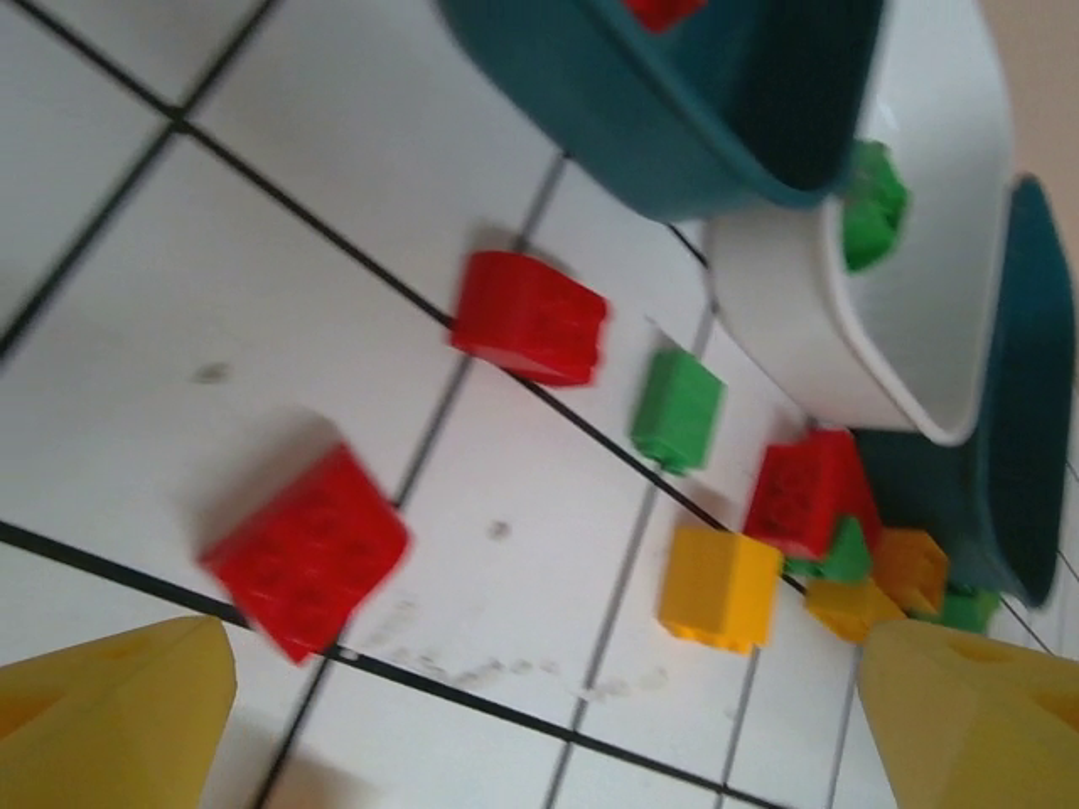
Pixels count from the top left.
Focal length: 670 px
(1) In the frame, is the small green brick at <676, 417> to the right or to the left of the yellow brick at <907, 560>?
A. left
B. right
Solution: A
(2) is a 6.9 centimetres opening between the fingers too small for the orange-yellow brick at <717, 599>?
A. Yes
B. No
Solution: B
(3) To get to the small green brick at <676, 417>, must the white plastic tub at <845, 369> move right or left in the picture?
A. left
B. right
Solution: A
(4) Camera stays still; the orange-yellow brick at <717, 599> moves. Right or left to be horizontally centred?
A. right
B. left
Solution: B
(5) Ignoring horizontal offset, is the orange-yellow brick at <717, 599> down or up from the small green brick at <676, 417> in the frame?
A. up
B. down
Solution: B
(6) Say whether the yellow brick at <907, 560> appears up or down from the white plastic tub at <845, 369> in the image.
A. up
B. down
Solution: B
